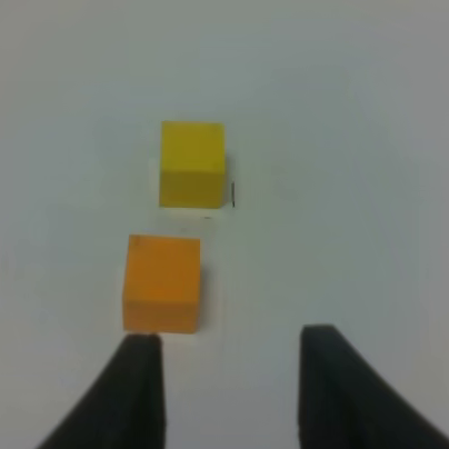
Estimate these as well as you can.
end effector approach distance the orange block seen at (x=161, y=287) ... 22 centimeters
tool tip to the yellow cube seen at (x=191, y=145) ... 31 centimeters
fingertip-to-orange block seen at (x=161, y=287) lateral offset ... 2 centimeters to the left
